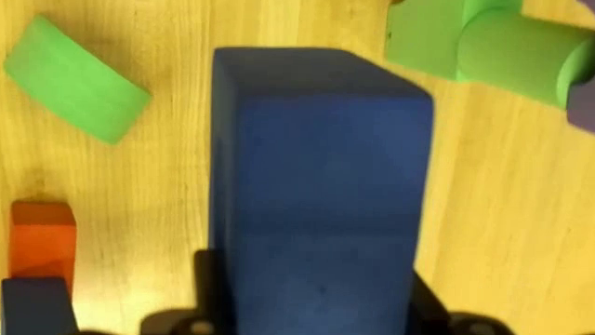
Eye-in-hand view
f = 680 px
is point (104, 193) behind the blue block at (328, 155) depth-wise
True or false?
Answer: true
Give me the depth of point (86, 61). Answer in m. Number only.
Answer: 0.350
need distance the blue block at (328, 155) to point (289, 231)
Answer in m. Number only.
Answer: 0.016
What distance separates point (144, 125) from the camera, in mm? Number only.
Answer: 416
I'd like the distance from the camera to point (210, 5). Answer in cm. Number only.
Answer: 41.1
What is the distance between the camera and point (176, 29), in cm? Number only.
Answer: 40.7
